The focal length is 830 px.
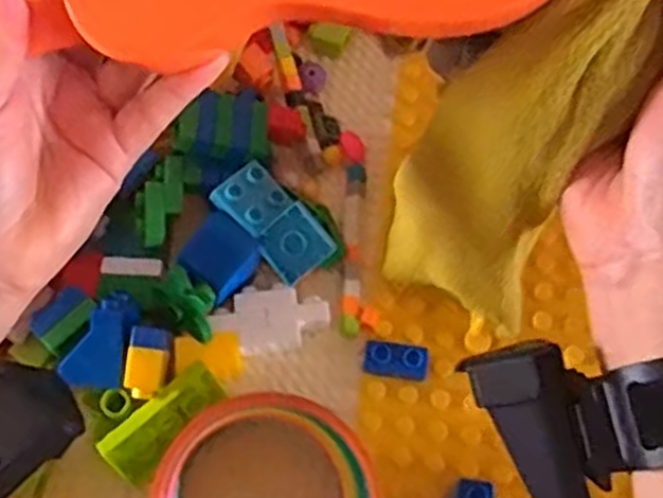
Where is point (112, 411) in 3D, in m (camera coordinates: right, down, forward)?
(-0.106, 0.079, 0.392)

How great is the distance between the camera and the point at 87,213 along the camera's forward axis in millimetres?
315

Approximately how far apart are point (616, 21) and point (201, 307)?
0.22 meters

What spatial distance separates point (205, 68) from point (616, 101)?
5.78 inches

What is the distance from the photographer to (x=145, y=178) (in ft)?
1.39

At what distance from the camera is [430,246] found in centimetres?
39.0

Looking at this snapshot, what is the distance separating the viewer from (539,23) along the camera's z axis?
0.29 metres

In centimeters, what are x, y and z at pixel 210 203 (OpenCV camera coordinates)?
(-6.4, -2.3, 42.8)

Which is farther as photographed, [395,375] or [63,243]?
[395,375]

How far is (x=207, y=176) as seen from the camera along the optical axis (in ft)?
1.41

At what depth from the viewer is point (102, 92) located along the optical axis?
315 millimetres

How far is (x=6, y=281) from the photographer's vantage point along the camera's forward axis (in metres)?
0.30

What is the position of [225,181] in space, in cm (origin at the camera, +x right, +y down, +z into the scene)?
(-5.6, -3.5, 42.9)

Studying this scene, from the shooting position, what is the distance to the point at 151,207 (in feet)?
1.38

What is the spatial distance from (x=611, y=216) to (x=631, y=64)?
5.4 cm

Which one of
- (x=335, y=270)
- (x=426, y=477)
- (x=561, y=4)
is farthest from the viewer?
(x=335, y=270)

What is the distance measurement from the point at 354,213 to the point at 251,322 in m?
0.09

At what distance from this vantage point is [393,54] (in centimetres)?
49.4

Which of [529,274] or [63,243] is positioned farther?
[529,274]

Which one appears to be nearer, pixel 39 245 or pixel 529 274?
pixel 39 245

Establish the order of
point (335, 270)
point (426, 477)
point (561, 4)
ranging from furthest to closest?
point (335, 270)
point (426, 477)
point (561, 4)

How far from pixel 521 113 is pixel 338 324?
0.543ft

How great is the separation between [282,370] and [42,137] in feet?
0.56
